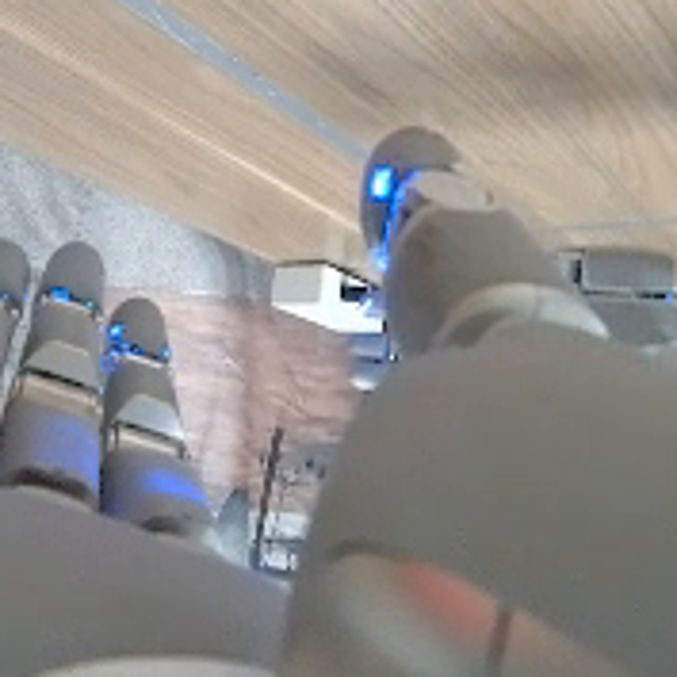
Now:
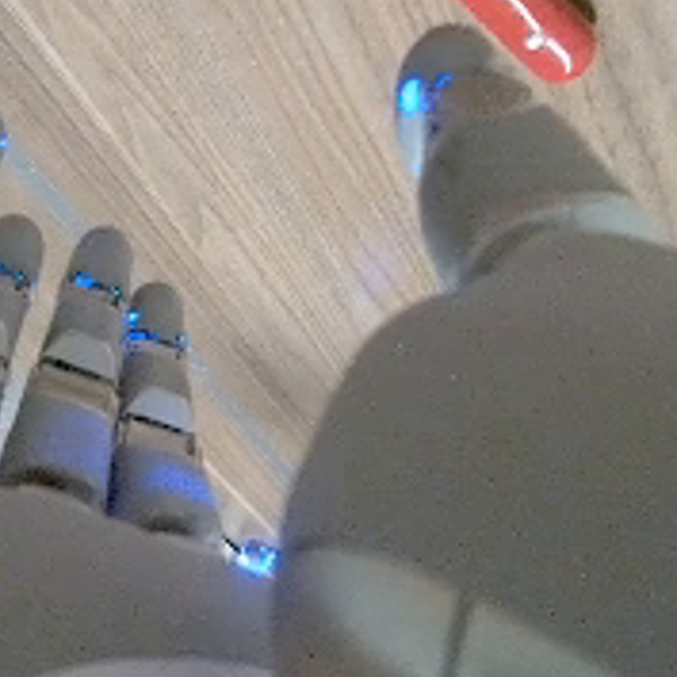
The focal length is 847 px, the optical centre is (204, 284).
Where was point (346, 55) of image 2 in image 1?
out of view
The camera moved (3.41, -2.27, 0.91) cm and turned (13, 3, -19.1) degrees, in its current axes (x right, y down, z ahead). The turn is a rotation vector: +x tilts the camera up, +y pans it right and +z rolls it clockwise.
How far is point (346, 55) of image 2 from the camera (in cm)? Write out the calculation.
Match in image 1: out of view, so can't triangulate
Depth by eye ≈ 26.6 cm
